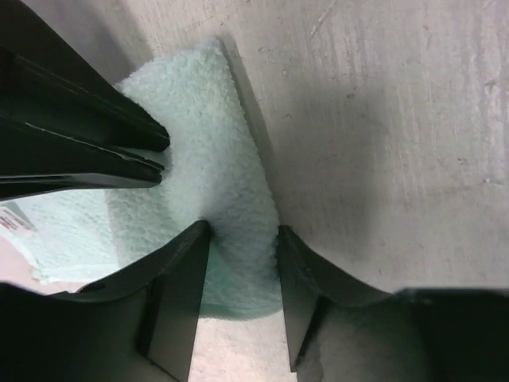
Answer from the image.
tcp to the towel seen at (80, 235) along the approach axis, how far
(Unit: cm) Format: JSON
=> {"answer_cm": 3.2}
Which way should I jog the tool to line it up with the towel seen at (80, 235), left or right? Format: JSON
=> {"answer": "left"}
